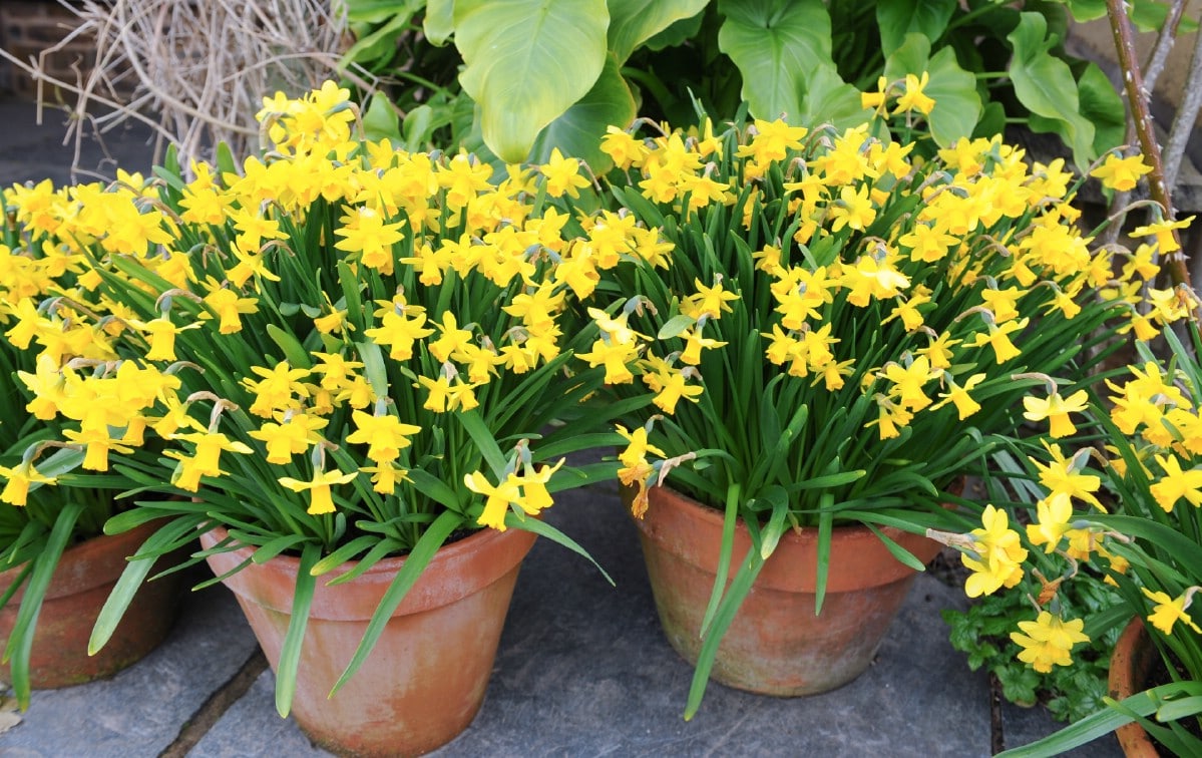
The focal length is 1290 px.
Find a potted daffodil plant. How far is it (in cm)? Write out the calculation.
Position in the image: (833, 364)
Opposite edges: (689, 715), (962, 143)
Size in pixels = √((962 - 689)² + (715 - 143)²) = 634 px
Real size ≈ 44.3 cm
Distance = focal length × real size / size in pixels = 1290 × 44.3 / 634 = 90.1 cm
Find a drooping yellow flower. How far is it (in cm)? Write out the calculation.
Position in the image: (511, 495)
Opposite edges: (484, 501), (562, 464)
Size in pixels = √((562 - 484)² + (501 - 464)²) = 86 px
Real size ≈ 4.9 cm
Distance = focal length × real size / size in pixels = 1290 × 4.9 / 86 = 73.5 cm
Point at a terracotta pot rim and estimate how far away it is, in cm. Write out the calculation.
Position in the image: (372, 577)
Opposite edges: (225, 584), (523, 557)
Size in pixels = √((523 - 225)² + (584 - 557)²) = 299 px
Real size ≈ 19.8 cm
Distance = focal length × real size / size in pixels = 1290 × 19.8 / 299 = 85.4 cm
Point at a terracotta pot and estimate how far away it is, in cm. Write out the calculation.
Position in the image: (775, 598)
Opposite edges: (648, 569), (888, 624)
Size in pixels = √((888 - 648)² + (624 - 569)²) = 246 px
Real size ≈ 18.3 cm
Distance = focal length × real size / size in pixels = 1290 × 18.3 / 246 = 96.0 cm
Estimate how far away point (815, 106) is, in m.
1.099
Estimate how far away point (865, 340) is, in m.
0.884
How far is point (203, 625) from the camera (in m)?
1.051
